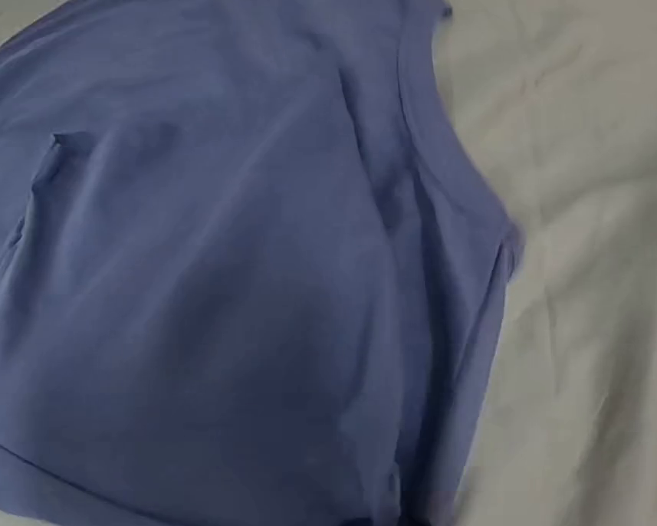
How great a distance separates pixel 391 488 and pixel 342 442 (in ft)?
0.069

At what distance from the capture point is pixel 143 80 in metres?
0.238

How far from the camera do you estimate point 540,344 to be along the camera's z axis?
0.125 m

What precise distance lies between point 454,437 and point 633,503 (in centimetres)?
6.1

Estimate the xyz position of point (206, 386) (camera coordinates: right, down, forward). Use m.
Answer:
(-0.042, 0.040, 0.140)

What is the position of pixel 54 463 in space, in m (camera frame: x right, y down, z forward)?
(-0.108, 0.070, 0.134)

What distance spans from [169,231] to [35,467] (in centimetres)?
11.0

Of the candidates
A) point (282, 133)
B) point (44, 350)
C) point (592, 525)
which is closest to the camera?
point (592, 525)

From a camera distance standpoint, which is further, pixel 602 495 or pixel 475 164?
pixel 475 164

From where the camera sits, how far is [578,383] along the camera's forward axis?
11.6 centimetres

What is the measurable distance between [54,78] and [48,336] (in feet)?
0.716

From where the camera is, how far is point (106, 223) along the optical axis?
0.183 meters

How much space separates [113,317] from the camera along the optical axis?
0.517 ft

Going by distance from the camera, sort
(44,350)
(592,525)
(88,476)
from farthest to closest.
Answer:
(44,350), (88,476), (592,525)

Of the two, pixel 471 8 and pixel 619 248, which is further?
pixel 471 8

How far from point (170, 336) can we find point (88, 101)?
0.601ft

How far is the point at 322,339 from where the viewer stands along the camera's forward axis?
0.460 ft

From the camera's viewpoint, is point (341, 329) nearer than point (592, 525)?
No

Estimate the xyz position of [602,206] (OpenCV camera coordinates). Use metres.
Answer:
(0.107, -0.026, 0.149)

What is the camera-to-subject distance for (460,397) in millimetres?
121

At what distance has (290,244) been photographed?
16.1cm

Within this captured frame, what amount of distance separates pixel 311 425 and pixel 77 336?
103mm

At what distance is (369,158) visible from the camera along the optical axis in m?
0.180
